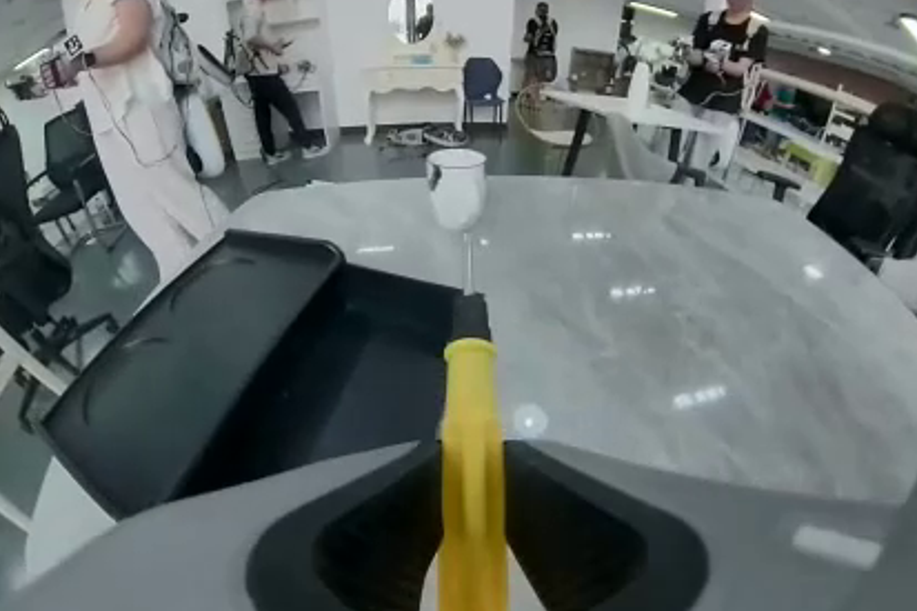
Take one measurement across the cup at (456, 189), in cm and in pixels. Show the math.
Actual size ≈ 7.0 cm
Edge pixels: (432, 191), (487, 187)
Apparent size = √((487 − 432)² + (191 − 187)²) = 55 px
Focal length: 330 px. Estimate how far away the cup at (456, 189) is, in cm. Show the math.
Distance = focal length × actual size ÷ apparent size = 330 × 7.0 ÷ 55 = 42.0 cm
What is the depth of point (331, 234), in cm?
45.0
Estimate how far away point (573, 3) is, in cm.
473.4
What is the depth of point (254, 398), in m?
0.194
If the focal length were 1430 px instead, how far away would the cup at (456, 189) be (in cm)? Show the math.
Distance = focal length × actual size ÷ apparent size = 1430 × 7.0 ÷ 55 = 182.0 cm
